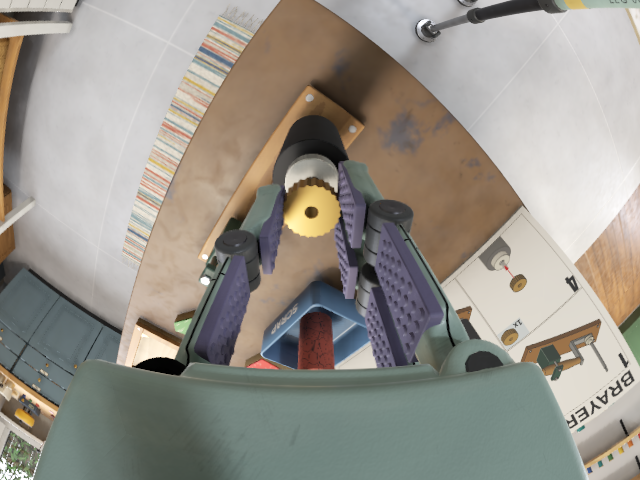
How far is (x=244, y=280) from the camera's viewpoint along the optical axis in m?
0.088

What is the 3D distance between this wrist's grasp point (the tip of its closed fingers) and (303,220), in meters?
0.008

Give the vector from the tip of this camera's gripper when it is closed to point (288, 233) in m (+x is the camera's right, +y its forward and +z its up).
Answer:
(-0.034, 0.218, -0.002)

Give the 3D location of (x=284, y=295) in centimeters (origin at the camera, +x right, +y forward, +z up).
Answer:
(-5.1, 40.5, -8.0)

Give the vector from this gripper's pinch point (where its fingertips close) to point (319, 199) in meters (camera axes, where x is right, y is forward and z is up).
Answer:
(0.004, 0.001, 0.009)

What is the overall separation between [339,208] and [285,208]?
2.5 centimetres

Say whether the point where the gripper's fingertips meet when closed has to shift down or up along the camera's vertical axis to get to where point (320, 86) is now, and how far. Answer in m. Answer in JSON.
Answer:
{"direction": "up", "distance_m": 0.141}

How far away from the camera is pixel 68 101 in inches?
35.10

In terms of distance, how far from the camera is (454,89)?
0.968 metres

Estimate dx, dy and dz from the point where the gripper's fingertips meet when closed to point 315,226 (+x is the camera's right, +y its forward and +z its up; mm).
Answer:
(2, 9, -3)

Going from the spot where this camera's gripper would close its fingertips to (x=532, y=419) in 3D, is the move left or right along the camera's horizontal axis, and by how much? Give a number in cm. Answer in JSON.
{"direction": "right", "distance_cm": 3.6}

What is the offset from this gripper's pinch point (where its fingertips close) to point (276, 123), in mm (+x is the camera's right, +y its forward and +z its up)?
(-40, 145, 109)

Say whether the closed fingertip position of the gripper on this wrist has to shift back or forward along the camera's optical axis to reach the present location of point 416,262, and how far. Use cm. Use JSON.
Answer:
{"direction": "back", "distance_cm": 6.2}

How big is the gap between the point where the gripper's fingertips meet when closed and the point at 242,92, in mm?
200

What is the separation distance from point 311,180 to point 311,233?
0.085ft

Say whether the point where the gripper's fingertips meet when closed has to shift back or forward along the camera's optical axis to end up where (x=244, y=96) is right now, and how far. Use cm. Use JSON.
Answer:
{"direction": "forward", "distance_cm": 12.7}

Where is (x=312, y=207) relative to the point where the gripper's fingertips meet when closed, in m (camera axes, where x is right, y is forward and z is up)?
(0.000, 0.016, 0.007)

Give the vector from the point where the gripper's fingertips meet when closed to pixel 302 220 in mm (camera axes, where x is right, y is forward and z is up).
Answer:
(-4, 7, 0)

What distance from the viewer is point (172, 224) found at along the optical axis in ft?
1.104
